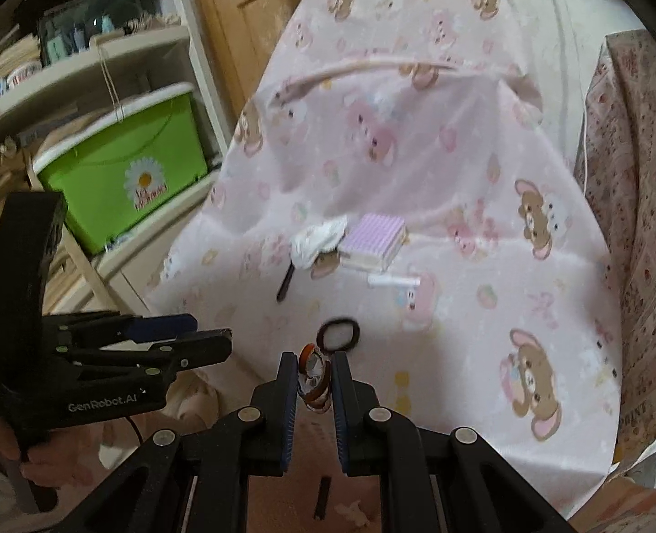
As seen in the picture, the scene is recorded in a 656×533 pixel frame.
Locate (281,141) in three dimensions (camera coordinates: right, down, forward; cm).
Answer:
(-5.8, -16.2, 33.5)

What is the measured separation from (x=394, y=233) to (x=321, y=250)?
84 mm

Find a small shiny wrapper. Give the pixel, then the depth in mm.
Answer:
[314,374], 112 mm

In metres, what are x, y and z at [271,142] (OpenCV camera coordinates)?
(-0.075, -0.170, 0.349)

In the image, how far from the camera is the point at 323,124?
0.992 ft

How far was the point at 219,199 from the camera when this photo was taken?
38.4 cm

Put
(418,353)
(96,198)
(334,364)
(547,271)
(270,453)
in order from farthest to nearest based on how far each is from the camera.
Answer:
(96,198) → (547,271) → (418,353) → (334,364) → (270,453)

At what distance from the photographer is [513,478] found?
4.2 centimetres

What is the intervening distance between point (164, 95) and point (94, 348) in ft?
2.018

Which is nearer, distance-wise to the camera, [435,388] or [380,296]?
[435,388]

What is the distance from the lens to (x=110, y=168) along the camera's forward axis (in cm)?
44.3

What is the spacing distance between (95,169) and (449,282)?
65.8 cm

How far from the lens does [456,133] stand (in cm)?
24.1

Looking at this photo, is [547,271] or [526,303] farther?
[547,271]

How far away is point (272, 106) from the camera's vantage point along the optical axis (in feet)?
0.994

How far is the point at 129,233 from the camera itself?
1.705 feet

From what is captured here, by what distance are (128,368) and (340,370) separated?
0.096m

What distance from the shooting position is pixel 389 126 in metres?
0.259
